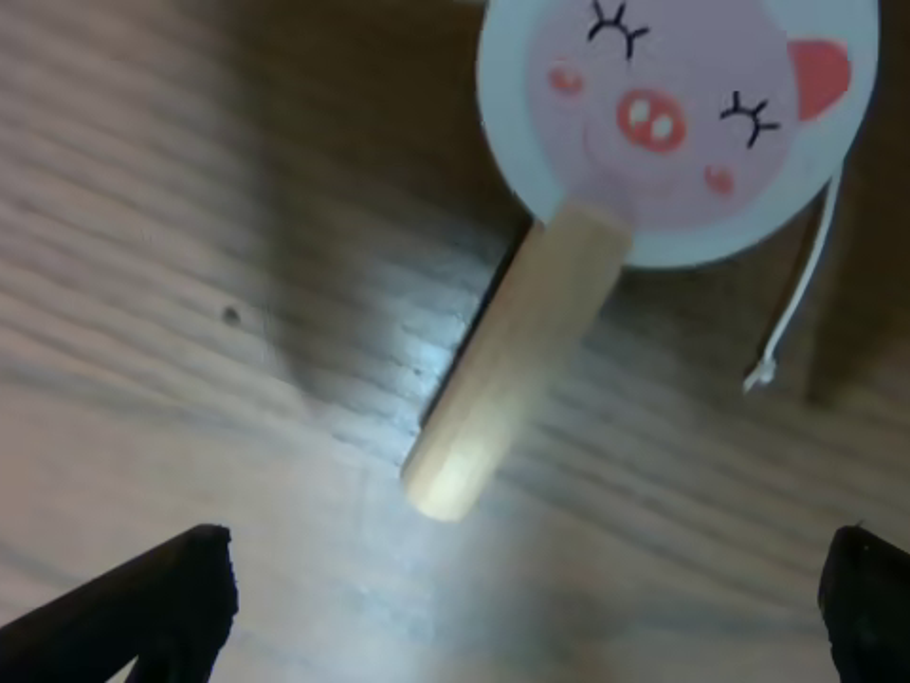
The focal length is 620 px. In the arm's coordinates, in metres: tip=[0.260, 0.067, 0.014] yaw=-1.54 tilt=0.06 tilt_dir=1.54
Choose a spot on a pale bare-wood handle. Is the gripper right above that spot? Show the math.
Pale bare-wood handle: at (514, 361)
Going straight down, the gripper lands at: (522, 456)
Offset right in the image ≈ -0.001 m
Offset up in the image ≈ 0.028 m
Image right, in the arm's axes = (cos(yaw), sin(yaw)) = (cos(-1.54), sin(-1.54)) = (0.031, -1.000)
Image up, in the arm's axes = (-sin(yaw), cos(yaw)) = (1.000, 0.031)
Move = offset right · image right + offset up · image up = -0.001 · (0.031, -1.000) + 0.028 · (1.000, 0.031) = (0.028, 0.002) m
Goal = tip + move = (0.260, 0.067) + (0.028, 0.002) = (0.288, 0.069) m
Distance to move = √(0.028² + 0.002²) = 0.028 m
Lined up (within 0.02 m)? 0.028 ≥ 0.02, so no
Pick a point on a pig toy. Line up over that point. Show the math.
Pig toy: at (675, 114)
Going straight down, the gripper lands at: (522, 456)
Offset right in the image ≈ 0.020 m
Offset up in the image ≈ 0.063 m
Image right, in the arm's axes = (cos(yaw), sin(yaw)) = (cos(-1.54), sin(-1.54)) = (0.031, -1.000)
Image up, in the arm's axes = (-sin(yaw), cos(yaw)) = (1.000, 0.031)
Move = offset right · image right + offset up · image up = 0.020 · (0.031, -1.000) + 0.063 · (1.000, 0.031) = (0.064, -0.018) m
Goal = tip + move = (0.260, 0.067) + (0.064, -0.018) = (0.324, 0.049) m
Distance to move = √(0.064² + (-0.018)²) = 0.066 m
Lined up already (within 0.02 m)? 0.066 ≥ 0.02, so no
